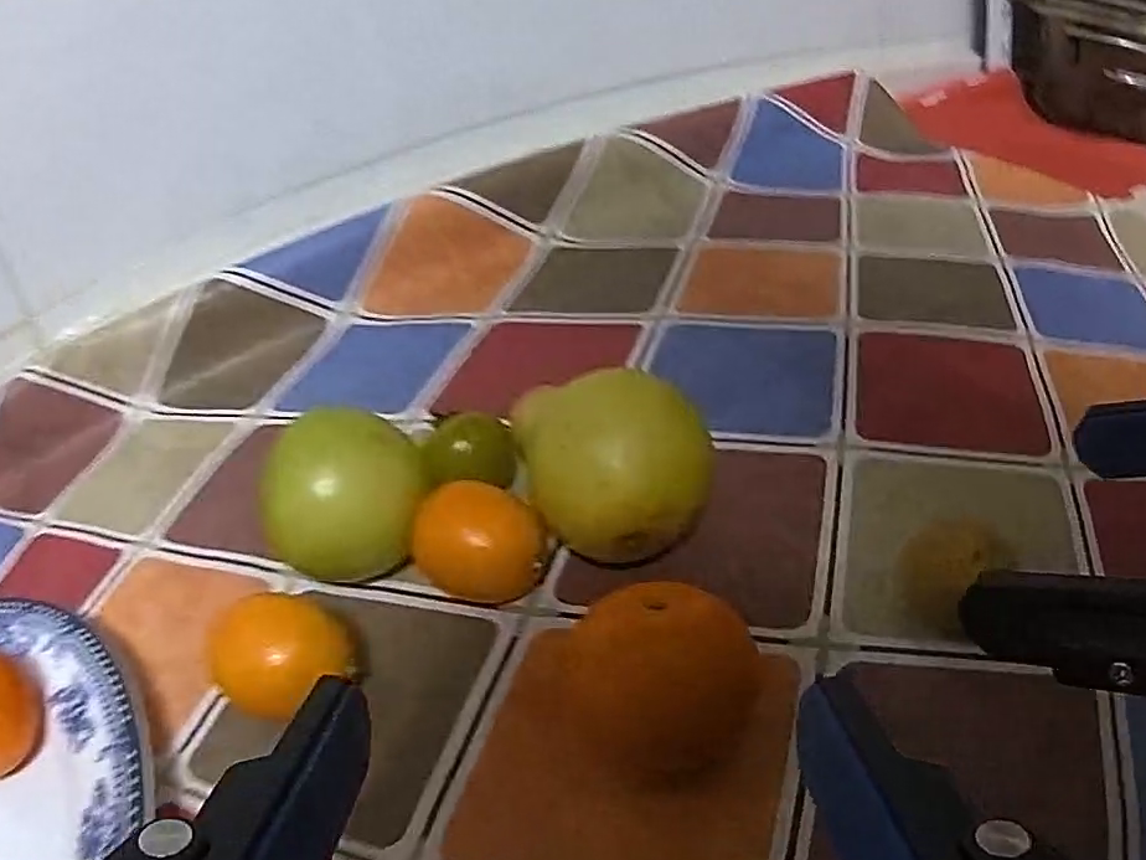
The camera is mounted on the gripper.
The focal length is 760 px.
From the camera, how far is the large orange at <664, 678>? Estimated at 141 millimetres.
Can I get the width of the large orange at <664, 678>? Something like 42 millimetres.
